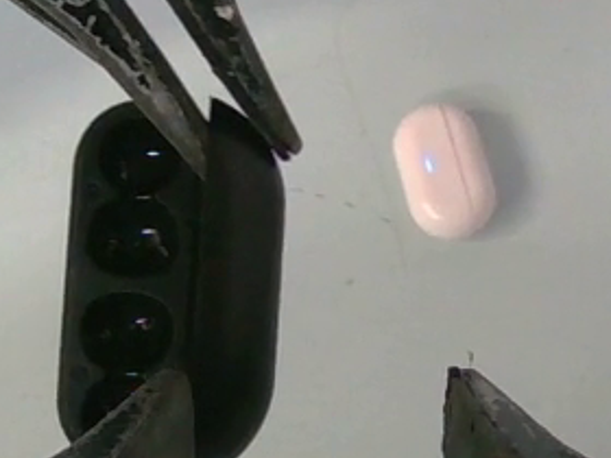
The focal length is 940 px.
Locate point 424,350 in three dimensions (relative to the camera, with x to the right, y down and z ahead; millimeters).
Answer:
(54, 55, 422)

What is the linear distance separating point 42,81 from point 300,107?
139 mm

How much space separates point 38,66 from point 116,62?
38.2 cm

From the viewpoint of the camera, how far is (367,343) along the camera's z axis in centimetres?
42.7

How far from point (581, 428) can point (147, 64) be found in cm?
31.1

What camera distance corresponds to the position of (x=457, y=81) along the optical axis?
1.554 ft

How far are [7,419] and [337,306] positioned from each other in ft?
0.532

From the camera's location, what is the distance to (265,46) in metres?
0.496

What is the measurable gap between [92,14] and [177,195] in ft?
0.123

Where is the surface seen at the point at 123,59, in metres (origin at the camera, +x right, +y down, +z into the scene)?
(-0.028, -0.026, 0.147)

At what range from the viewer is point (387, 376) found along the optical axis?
42.0cm

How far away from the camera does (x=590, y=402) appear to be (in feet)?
1.325

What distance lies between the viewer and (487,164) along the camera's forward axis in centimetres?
45.1

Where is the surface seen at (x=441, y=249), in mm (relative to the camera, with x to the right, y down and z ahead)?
(64, 10, 441)

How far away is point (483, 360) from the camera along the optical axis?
417mm

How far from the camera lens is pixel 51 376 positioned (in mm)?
440

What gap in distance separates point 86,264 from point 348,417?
266mm

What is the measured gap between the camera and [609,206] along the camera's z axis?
17.25 inches
